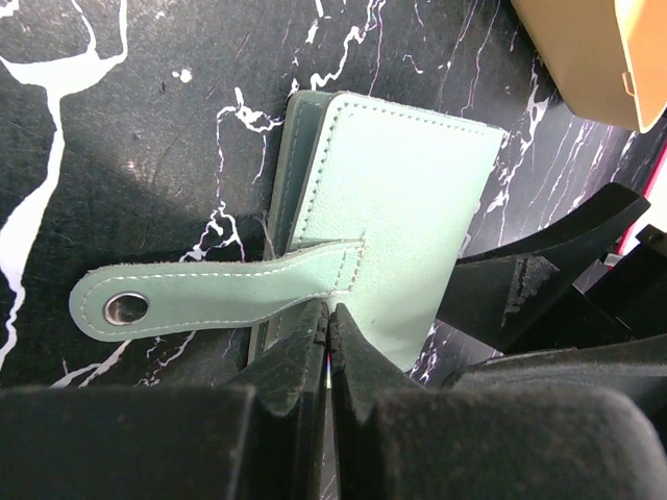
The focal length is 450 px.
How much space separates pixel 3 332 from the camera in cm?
9.4

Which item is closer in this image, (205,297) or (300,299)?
(205,297)

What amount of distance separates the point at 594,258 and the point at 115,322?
0.19 metres

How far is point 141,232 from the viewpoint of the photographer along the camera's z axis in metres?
0.11

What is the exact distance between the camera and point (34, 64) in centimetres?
7.9

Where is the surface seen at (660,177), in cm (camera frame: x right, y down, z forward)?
(32.6, -7.2, 44.5)

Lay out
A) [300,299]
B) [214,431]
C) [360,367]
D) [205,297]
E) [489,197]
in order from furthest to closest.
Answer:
[489,197]
[300,299]
[205,297]
[360,367]
[214,431]

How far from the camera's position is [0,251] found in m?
0.09

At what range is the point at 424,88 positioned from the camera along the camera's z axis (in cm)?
16.2

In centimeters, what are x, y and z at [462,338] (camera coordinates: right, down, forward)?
(8.8, 6.0, 30.5)

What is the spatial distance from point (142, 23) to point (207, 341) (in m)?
0.09

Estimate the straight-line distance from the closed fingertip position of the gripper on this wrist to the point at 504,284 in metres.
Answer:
0.09

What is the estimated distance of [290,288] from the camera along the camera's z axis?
0.434 feet

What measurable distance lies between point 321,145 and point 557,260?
0.430 ft

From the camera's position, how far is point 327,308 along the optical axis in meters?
0.13

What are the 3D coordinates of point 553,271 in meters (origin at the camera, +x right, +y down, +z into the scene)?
(0.096, 0.009, 0.196)

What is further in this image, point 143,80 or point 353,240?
point 353,240

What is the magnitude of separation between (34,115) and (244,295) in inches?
2.51

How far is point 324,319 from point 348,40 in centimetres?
7.9

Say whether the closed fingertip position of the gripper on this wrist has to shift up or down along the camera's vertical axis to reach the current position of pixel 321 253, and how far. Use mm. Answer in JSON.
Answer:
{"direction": "up", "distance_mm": 18}

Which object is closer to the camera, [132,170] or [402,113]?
[132,170]

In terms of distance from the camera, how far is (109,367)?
116mm

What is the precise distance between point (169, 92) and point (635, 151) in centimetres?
50.0

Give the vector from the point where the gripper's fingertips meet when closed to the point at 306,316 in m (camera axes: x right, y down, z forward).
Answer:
(-0.005, -0.001, -0.025)

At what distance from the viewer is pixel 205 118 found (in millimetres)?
107

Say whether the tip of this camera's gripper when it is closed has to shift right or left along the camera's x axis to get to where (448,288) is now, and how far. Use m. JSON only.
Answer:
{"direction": "right", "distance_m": 0.054}

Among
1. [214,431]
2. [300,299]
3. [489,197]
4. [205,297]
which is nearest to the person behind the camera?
[214,431]
